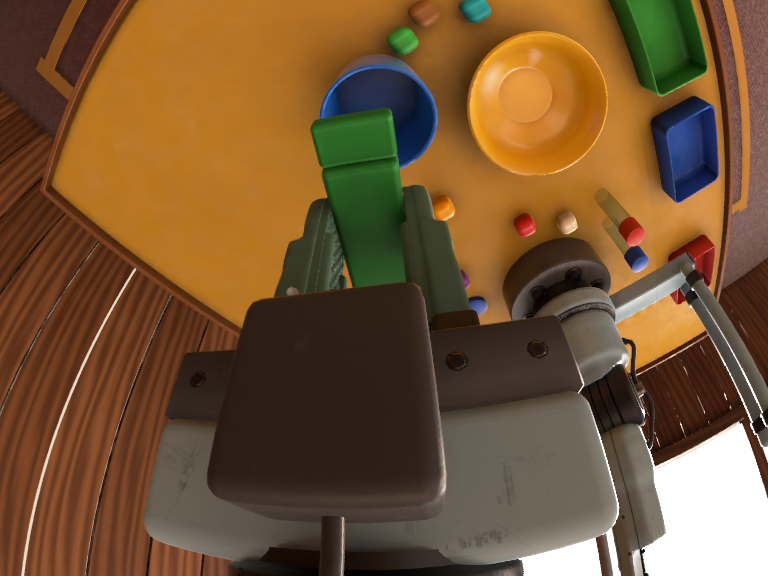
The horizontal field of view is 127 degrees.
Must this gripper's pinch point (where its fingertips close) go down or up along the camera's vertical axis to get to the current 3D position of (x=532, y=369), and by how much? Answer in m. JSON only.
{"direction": "down", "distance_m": 0.049}

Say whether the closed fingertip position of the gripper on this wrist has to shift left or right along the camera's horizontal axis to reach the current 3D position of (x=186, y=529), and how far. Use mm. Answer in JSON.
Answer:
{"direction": "left", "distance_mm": 33}

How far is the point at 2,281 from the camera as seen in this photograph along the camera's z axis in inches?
23.00

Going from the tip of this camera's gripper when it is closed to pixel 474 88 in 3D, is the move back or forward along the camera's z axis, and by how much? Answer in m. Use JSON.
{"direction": "forward", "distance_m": 0.101}

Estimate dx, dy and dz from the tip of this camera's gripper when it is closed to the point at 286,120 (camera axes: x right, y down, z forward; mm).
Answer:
(-91, -133, 150)

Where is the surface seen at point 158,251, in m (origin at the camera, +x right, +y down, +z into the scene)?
(-0.315, -0.051, 0.412)

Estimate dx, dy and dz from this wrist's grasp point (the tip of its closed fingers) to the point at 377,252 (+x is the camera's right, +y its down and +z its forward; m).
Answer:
(0.003, 0.016, -0.003)

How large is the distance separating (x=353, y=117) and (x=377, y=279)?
76 mm

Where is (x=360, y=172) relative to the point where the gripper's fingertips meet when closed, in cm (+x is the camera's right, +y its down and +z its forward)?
(-0.3, -1.1, -3.1)

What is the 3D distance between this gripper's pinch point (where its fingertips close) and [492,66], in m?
0.22

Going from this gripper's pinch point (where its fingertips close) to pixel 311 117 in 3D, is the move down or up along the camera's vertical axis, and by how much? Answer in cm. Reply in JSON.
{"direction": "up", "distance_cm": 13.4}

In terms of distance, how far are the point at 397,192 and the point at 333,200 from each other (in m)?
0.03

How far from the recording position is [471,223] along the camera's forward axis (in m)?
0.40

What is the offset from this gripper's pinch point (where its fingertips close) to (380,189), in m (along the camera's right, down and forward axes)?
(0.004, -0.006, -0.025)

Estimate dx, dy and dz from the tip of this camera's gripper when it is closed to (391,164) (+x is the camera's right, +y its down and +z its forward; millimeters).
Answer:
(8, -14, -32)

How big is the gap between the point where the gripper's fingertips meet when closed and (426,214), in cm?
3.6

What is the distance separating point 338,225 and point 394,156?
0.04 m

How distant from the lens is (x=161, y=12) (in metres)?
0.20

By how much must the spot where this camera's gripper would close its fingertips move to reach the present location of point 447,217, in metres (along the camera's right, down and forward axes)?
(0.074, -0.044, 0.212)

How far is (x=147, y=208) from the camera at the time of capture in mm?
362
